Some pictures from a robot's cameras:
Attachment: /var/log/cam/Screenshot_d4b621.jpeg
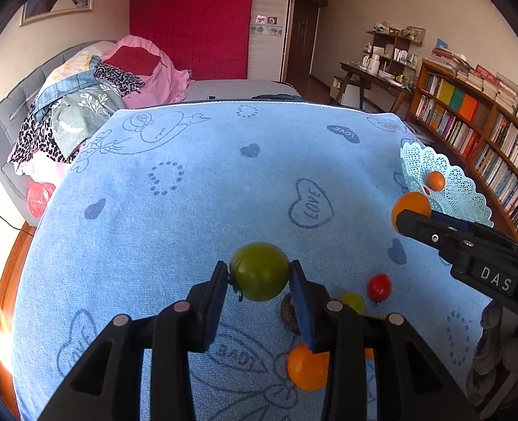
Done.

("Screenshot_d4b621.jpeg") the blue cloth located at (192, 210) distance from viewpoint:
22.5 cm.
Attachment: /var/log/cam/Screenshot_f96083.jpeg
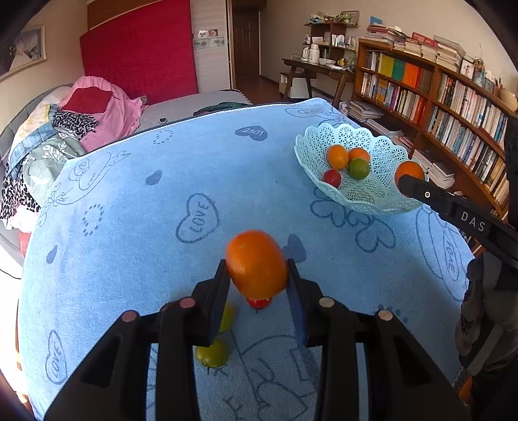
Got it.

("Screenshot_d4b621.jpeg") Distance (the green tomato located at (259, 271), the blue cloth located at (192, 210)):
14.3 cm.
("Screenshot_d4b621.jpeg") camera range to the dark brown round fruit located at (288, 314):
14.9 cm.
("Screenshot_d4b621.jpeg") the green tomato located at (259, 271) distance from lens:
10.8 cm.
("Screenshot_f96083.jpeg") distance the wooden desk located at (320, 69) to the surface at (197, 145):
180.9 cm.
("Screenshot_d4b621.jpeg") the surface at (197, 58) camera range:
224.4 cm.
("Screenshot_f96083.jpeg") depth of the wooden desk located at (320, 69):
146.1 cm.
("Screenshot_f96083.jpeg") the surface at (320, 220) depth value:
24.8 cm.
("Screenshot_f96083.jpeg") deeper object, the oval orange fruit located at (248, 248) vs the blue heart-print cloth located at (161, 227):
The blue heart-print cloth.
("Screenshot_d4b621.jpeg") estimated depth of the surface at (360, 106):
244.6 cm.
